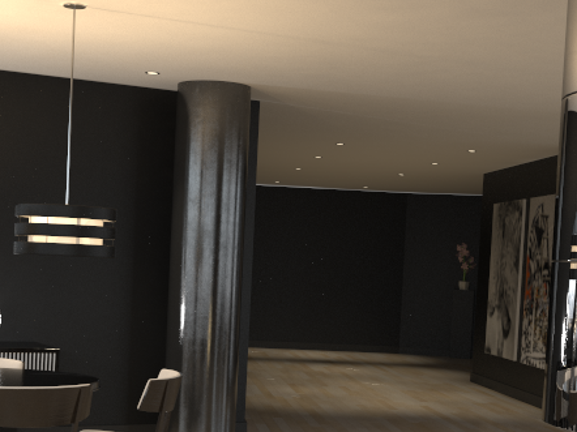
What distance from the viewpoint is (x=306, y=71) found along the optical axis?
7924mm

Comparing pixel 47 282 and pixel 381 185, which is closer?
pixel 47 282

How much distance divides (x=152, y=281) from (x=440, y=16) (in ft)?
12.2

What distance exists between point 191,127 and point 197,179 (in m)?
0.39

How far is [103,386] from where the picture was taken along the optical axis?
28.6 ft

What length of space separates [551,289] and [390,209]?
15.5 metres

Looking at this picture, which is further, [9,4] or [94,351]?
[94,351]

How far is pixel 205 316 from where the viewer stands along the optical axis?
27.6ft

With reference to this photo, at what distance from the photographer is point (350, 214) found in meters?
19.6

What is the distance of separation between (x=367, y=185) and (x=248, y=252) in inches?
369

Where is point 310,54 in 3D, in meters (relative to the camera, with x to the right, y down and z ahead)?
(0.13, -1.00, 7.29)

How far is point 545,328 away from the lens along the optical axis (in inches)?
490

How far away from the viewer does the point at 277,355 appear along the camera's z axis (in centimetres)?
1790

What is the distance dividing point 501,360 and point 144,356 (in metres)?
6.31

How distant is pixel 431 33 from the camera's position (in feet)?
21.4

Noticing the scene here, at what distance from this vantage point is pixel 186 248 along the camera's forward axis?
8.47 metres

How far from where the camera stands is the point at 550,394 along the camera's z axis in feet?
13.7

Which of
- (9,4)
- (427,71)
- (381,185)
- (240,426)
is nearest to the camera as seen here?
(9,4)

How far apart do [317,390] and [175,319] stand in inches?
193

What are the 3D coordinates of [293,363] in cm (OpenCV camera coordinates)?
(7, 214, 1661)

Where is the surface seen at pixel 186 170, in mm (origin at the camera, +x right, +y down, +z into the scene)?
(-756, -330, 8515)

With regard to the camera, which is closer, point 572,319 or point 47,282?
point 572,319

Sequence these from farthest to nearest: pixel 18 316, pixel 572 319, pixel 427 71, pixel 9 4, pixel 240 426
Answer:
1. pixel 240 426
2. pixel 18 316
3. pixel 427 71
4. pixel 9 4
5. pixel 572 319
